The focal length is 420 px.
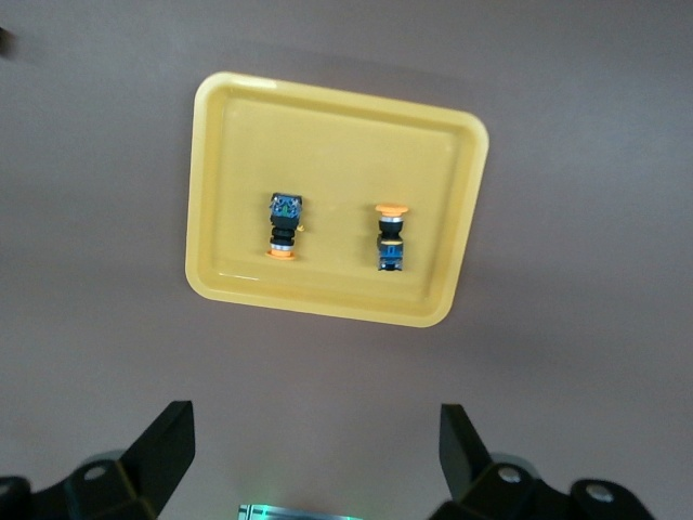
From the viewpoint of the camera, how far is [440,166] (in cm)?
50.6

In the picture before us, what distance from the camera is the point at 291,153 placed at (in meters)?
0.498

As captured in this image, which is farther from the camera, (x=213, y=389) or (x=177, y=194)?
(x=213, y=389)

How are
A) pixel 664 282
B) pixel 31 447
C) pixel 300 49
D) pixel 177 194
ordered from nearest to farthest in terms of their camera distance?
pixel 300 49 < pixel 177 194 < pixel 664 282 < pixel 31 447

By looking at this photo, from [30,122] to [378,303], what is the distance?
0.464 m

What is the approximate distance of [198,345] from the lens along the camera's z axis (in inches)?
22.20

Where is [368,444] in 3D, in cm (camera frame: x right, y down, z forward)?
(2.9, 26.9, 61.4)

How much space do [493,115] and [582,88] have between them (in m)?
0.107

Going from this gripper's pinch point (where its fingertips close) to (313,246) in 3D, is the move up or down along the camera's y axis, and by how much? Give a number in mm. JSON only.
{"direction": "up", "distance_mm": 79}

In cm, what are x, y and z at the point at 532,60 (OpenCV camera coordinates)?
(20.9, -23.1, 47.5)

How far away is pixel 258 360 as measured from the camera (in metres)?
0.572

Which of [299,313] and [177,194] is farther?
[299,313]

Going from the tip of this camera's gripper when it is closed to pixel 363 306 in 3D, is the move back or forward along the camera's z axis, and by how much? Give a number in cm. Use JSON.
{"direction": "forward", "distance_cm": 36.9}

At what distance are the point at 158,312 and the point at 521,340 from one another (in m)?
0.489

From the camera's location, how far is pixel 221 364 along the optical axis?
0.572 metres

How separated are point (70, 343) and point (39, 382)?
0.080 meters

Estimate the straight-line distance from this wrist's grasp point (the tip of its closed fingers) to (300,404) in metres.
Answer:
0.455

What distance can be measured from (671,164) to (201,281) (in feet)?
1.957

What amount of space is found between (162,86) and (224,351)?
1.109 feet

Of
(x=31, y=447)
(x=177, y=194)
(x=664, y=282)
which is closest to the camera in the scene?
(x=177, y=194)

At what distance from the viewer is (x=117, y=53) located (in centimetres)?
46.3

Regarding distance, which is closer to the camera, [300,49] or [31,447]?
[300,49]

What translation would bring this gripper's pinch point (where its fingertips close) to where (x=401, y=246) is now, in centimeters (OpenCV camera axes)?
(7.2, -7.8, 33.1)

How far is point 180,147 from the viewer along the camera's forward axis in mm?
494

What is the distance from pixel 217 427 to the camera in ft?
1.969

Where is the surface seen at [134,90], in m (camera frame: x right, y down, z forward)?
(-0.245, -0.196, 0.474)

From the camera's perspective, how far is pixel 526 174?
0.511 meters
